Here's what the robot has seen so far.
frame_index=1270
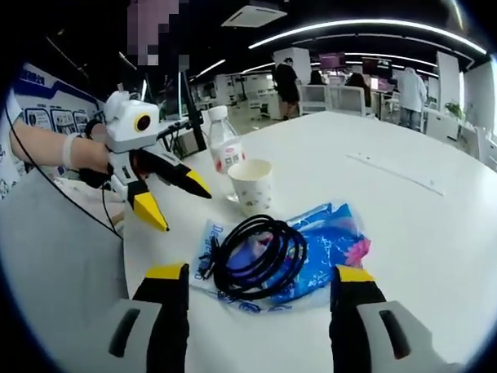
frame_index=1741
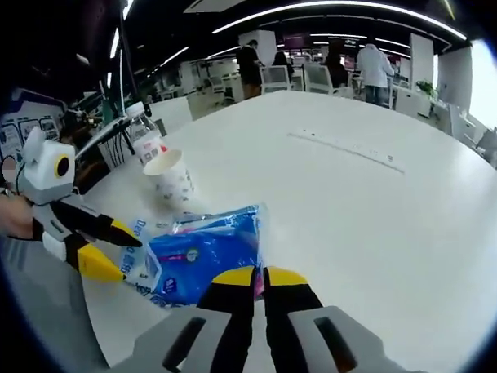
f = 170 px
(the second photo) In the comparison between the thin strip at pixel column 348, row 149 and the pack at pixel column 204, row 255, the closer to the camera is the pack.
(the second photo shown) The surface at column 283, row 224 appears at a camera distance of 21.1 centimetres.
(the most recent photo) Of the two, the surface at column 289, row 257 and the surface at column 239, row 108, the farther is the surface at column 239, row 108.
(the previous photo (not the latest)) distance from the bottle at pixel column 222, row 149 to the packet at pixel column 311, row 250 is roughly 19.8 centimetres
